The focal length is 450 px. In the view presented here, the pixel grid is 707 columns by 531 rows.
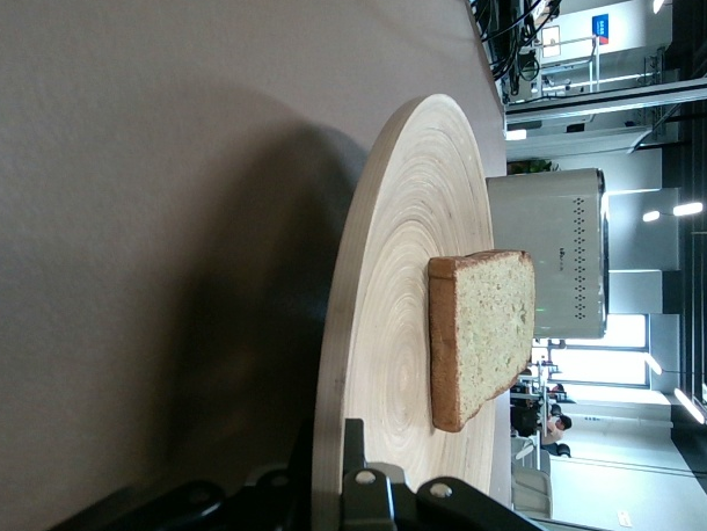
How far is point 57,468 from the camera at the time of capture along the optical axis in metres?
0.10

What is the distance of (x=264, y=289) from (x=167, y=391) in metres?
0.06

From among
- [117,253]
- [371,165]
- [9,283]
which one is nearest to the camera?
[9,283]

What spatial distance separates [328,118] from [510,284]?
7.75 inches

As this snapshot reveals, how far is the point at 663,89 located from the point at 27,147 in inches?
52.13

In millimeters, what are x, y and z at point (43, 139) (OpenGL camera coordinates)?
(-70, 28, -102)

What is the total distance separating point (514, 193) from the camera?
0.61 meters

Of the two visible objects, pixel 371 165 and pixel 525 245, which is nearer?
pixel 371 165

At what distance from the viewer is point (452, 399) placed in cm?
28.8

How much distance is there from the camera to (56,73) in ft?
0.35

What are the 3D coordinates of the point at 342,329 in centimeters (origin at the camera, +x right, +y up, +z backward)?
(-0.3, -1.7, -12.1)

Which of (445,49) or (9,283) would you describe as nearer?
(9,283)

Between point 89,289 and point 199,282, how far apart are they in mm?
38

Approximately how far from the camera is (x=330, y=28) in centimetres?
24.3

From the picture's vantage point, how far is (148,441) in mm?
125

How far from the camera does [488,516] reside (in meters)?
0.10

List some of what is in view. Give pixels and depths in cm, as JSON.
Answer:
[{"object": "plate", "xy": [387, 283], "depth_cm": 22.8}, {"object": "bread", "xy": [480, 333], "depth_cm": 31.2}]

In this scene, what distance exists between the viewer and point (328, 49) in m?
0.24
